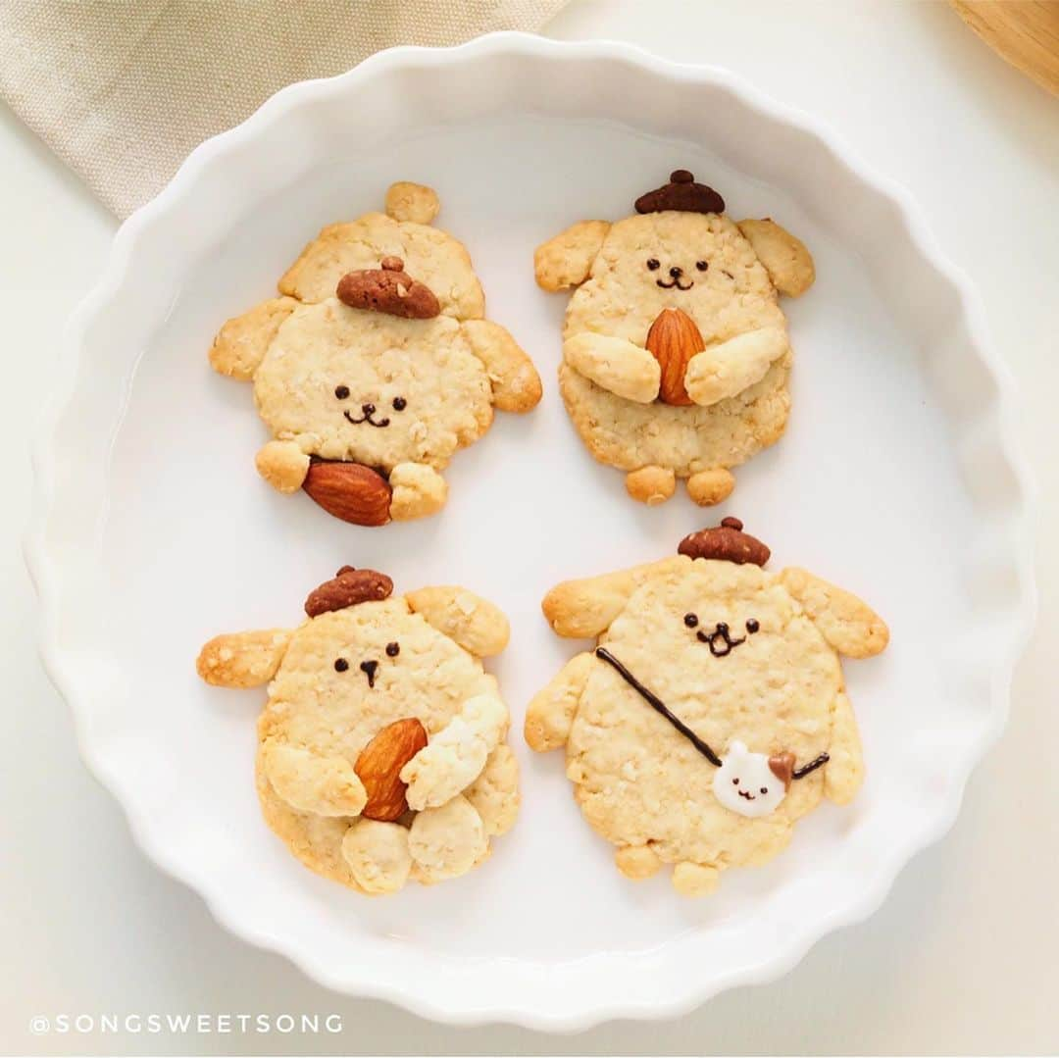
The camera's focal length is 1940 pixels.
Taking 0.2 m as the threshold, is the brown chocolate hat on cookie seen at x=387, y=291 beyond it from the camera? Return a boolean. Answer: true
